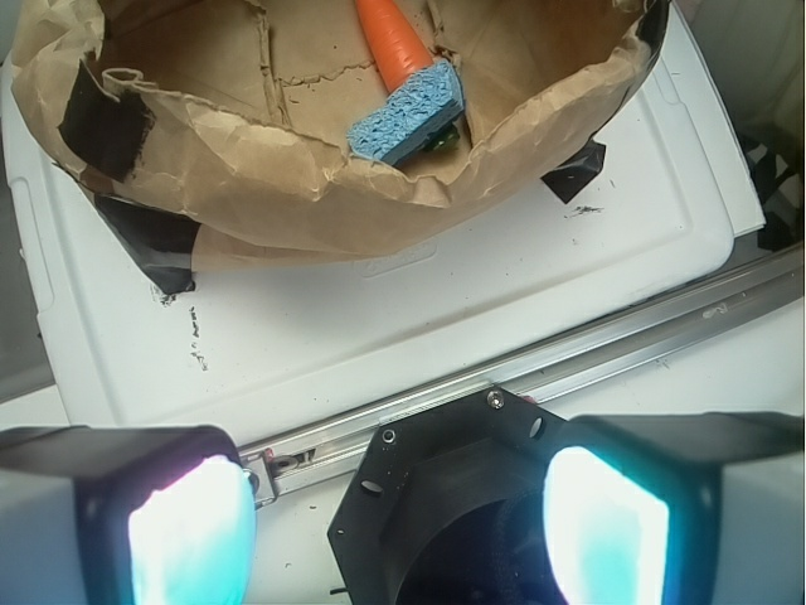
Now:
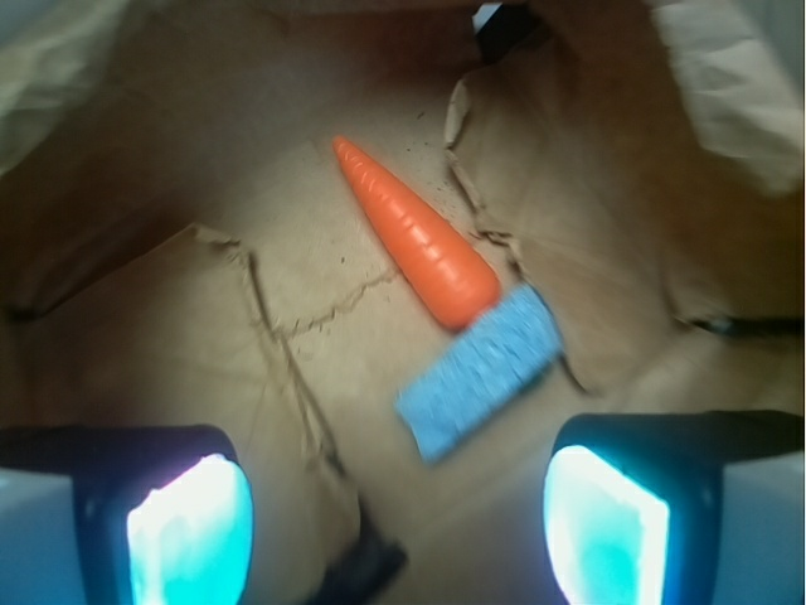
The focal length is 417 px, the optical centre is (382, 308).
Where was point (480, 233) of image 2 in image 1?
[436, 49]
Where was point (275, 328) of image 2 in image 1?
[277, 78]
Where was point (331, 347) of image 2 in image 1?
[312, 99]
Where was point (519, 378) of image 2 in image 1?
[428, 115]
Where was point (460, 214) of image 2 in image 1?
[426, 36]
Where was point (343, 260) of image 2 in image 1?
[335, 47]
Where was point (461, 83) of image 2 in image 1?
out of view
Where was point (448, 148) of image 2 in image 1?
out of view
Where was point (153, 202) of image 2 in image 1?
out of view
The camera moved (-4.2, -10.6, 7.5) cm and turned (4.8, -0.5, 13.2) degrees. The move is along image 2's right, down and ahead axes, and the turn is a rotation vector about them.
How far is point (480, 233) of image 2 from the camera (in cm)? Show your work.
In image 1: (436, 49)
Lens distortion: too large to triangulate
Depth by eye: about 17.9 cm
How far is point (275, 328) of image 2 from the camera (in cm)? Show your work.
In image 1: (277, 78)
Lens distortion: small
Corrected for the turn = (277, 78) rotated by (-4.8, 0.5, -13.2) degrees = (241, 150)
Parallax in y = 150 - 328 = -178 px
Pixels from centre = 150 - 308 = -158 px
Depth = (focal length * move down - pixels from centre * move ahead) / parallax = (417 * (-10.6) - (-158) * 7.5) / (-178) = (-4420.2 - (-1185)) / (-178) = -3235.2 / (-178) = 18.2 cm
